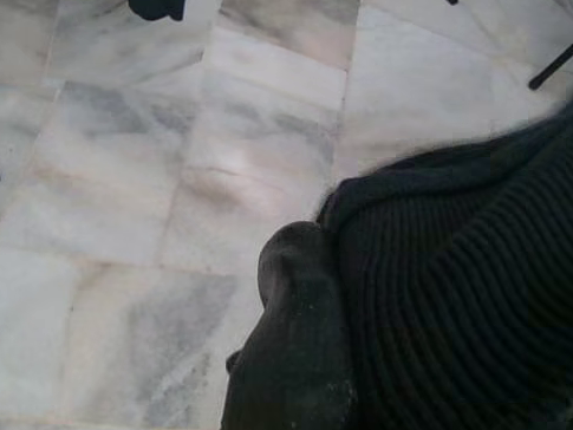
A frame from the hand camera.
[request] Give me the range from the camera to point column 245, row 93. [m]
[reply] 0.954
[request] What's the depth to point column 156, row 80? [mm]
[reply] 949
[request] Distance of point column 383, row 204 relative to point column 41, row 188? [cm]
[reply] 86.0
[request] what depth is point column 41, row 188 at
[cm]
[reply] 82.4
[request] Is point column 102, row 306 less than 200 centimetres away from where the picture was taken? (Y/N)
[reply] Y
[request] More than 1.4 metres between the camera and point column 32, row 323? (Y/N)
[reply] N
